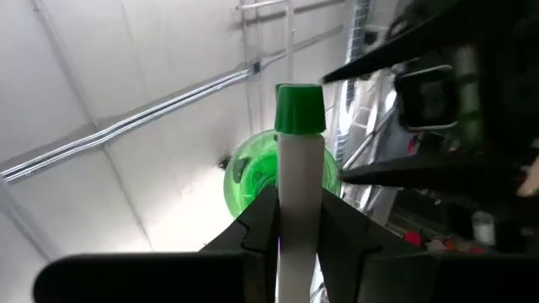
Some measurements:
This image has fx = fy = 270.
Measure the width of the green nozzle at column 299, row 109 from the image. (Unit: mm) 15 mm
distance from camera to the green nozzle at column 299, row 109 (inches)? 3.3 in
